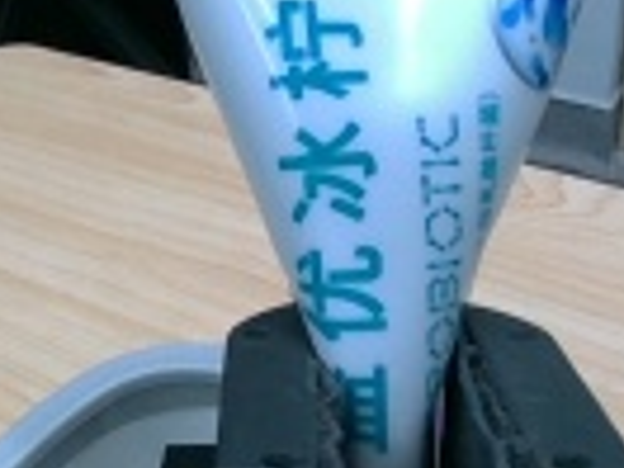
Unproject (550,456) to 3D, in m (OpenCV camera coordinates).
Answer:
(0.018, 0.017, 0.076)

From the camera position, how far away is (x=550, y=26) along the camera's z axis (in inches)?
3.29

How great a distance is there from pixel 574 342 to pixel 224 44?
24.4cm

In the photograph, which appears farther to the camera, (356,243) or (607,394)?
(607,394)

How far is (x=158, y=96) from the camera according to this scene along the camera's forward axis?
17.98 inches

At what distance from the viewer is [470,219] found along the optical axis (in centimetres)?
8.7

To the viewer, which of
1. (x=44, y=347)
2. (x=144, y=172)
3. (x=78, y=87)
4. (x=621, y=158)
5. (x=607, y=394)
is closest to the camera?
(x=607, y=394)

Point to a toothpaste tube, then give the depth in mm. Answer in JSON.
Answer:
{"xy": [380, 92], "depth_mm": 83}

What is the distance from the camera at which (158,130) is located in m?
0.433

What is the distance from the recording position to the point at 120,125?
17.27 inches

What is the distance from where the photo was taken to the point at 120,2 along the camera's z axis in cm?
153.1

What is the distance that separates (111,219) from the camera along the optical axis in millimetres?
381

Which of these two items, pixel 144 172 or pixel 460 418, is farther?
pixel 144 172

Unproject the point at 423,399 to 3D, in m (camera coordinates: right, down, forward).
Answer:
(0.010, 0.015, 0.091)

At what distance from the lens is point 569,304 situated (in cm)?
32.1

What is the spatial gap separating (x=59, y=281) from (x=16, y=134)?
0.361 ft

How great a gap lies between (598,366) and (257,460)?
0.787 feet

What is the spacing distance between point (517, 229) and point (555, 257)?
20 mm
